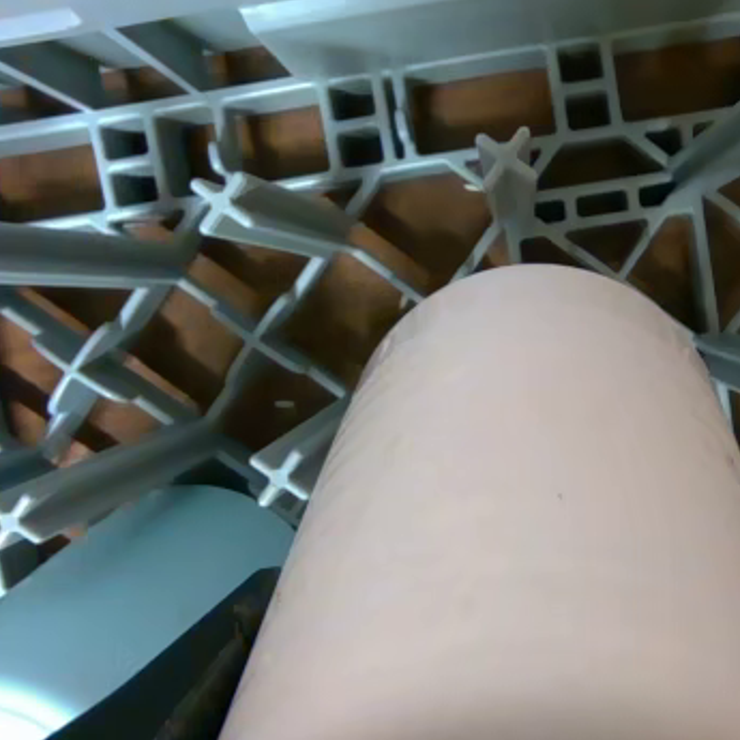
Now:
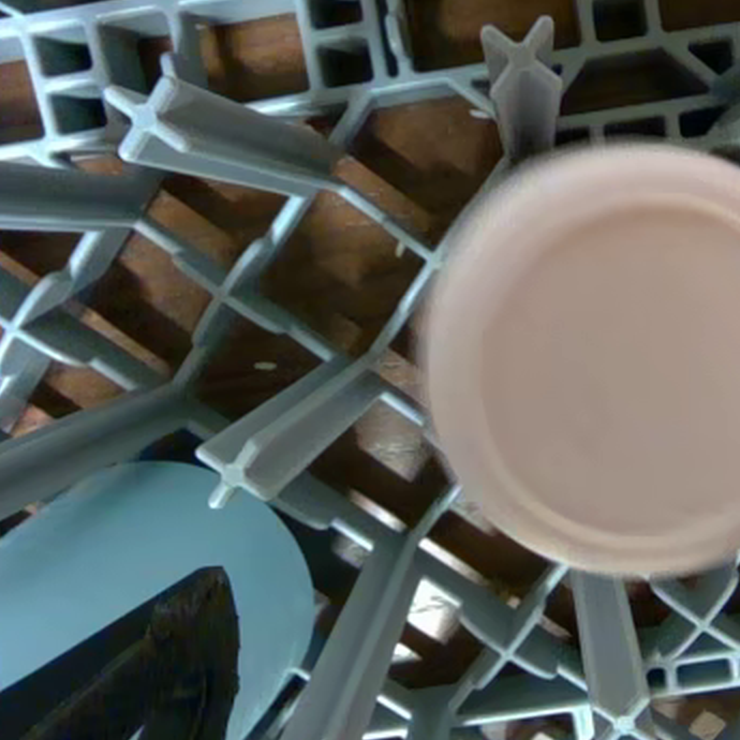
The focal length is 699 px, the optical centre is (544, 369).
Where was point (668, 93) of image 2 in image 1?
[630, 170]
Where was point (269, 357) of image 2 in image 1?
[288, 395]
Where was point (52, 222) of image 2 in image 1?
[109, 280]
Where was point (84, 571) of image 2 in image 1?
[141, 571]
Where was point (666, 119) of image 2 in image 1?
[627, 192]
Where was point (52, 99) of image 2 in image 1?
[112, 178]
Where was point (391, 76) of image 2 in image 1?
[398, 158]
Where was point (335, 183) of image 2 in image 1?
[350, 246]
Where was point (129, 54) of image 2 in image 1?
[176, 140]
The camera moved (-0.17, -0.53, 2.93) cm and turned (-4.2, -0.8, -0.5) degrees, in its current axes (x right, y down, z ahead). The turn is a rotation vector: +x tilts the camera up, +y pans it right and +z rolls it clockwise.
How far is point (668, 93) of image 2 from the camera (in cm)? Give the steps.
In image 1: (630, 170)
Lens distortion: small
With the camera's turn undone = (630, 170) rotated by (4.2, 0.8, 0.5) degrees = (644, 114)
Shift in x = 644 − 668 = -24 px
Pixels from centre = 644 − 544 = 100 px
Depth = (focal length × move right − pixels from centre × move ahead) / shift = (699 × (-0.17) − 100 × 2.93) / (-24) = (-118.83 − 293) / (-24) = -411.83 / (-24) = 17.2 cm
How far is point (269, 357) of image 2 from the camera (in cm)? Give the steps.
In image 1: (288, 395)
Lens distortion: small
With the camera's turn undone = (288, 395) rotated by (4.2, 0.8, 0.5) degrees = (299, 342)
Shift in x = 299 − 269 = 30 px
Pixels from centre = 299 − 544 = -245 px
Depth = (focal length × move right − pixels from centre × move ahead) / shift = (699 × (-0.17) − (-245) × 2.93) / 30 = (-118.83 − (-717.85)) / 30 = 599.02 / 30 = 20.0 cm
